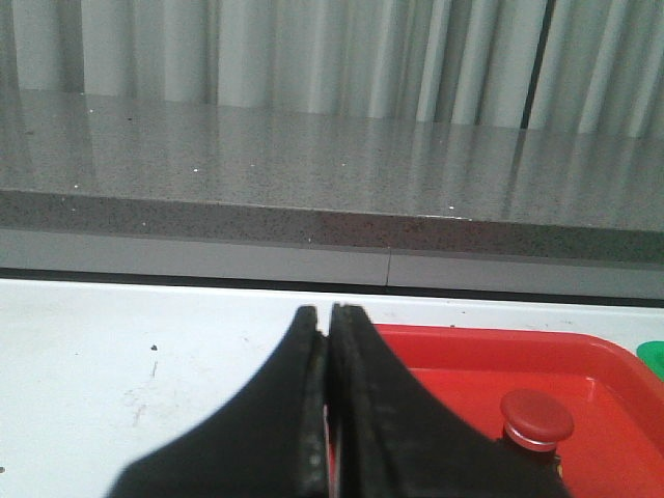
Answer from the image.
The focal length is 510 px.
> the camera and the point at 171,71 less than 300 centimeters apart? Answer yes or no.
Yes.
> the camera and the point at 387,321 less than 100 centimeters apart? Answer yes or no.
Yes.
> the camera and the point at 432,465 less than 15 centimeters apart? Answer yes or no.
Yes.
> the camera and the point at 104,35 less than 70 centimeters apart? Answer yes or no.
No.
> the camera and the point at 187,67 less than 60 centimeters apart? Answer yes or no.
No.
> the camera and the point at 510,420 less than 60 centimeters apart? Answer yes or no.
Yes.
